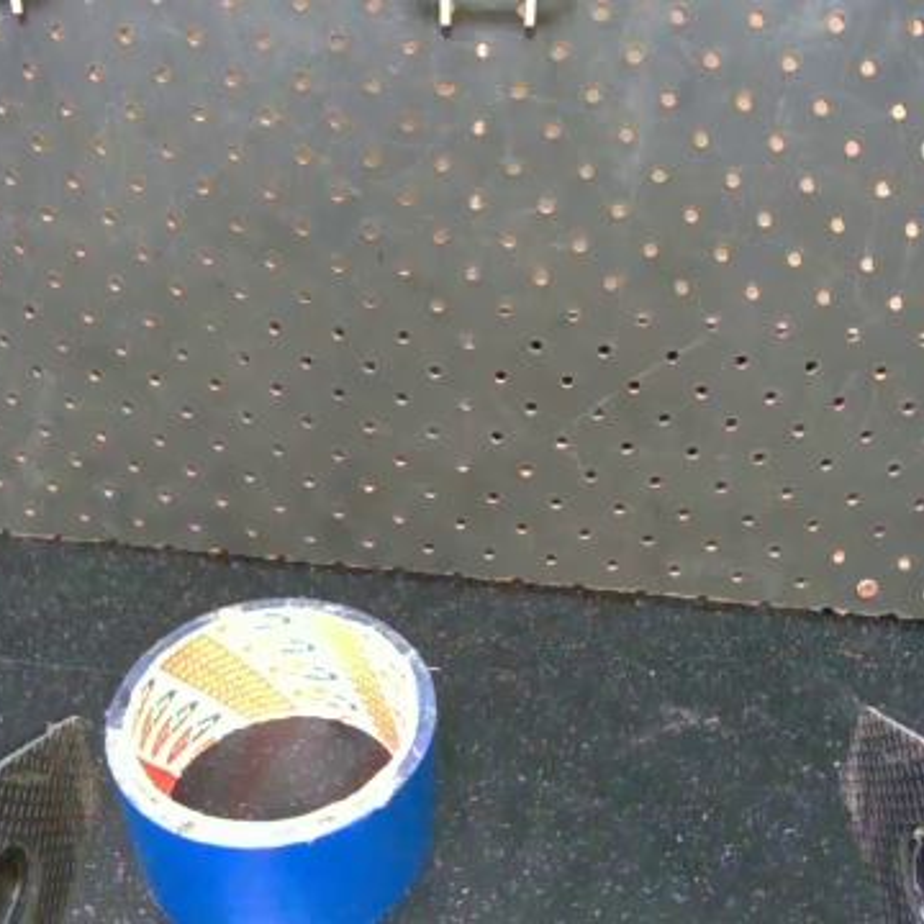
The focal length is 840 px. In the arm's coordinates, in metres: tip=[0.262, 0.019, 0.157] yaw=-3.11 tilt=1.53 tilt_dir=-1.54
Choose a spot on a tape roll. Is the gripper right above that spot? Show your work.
Tape roll: pixel (270, 758)
Where the gripper would land: below the picture
Error right in the picture ≈ -0.063 m
Error up in the picture ≈ 0.121 m
Picture right, in the arm's axes = (cos(yaw), sin(yaw)) = (cos(-3.11), sin(-3.11)) = (-1.000, -0.032)
Picture up, in the arm's axes = (-sin(yaw), cos(yaw)) = (0.032, -1.000)
Move = error right × picture right + error up × picture up = -0.063 × (-1.000, -0.032) + 0.121 × (0.032, -1.000) = (0.067, -0.119) m
Target = tip + move = (0.262, 0.019) + (0.067, -0.119) = (0.329, -0.100) m
Distance to move = √(0.067² + (-0.119)²) = 0.137 m
Lined up (within 0.02 m)? 0.137 ≥ 0.02, so no
